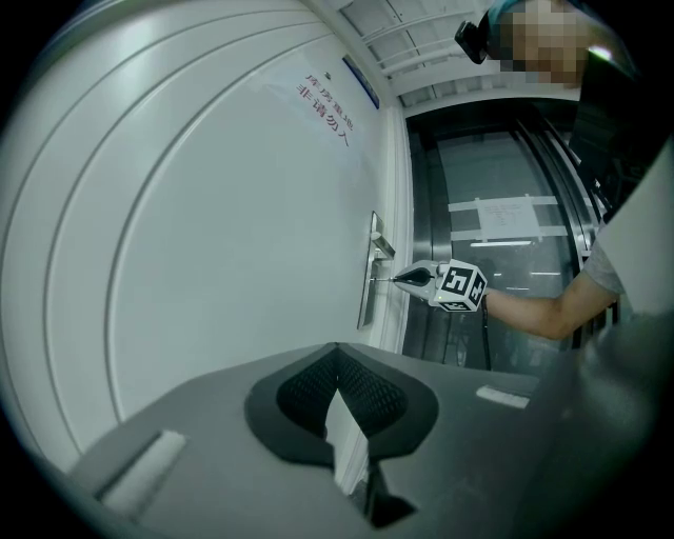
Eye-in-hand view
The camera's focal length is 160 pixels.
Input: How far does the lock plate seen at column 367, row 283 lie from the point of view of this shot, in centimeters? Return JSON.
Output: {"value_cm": 41.2}
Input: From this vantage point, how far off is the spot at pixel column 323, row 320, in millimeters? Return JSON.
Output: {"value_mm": 294}
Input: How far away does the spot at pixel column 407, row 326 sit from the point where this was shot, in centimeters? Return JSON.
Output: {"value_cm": 65.8}
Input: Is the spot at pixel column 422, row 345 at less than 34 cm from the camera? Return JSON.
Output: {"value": false}
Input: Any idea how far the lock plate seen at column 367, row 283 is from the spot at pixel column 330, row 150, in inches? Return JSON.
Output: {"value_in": 13.2}
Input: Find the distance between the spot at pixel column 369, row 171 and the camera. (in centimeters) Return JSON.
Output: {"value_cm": 44.0}
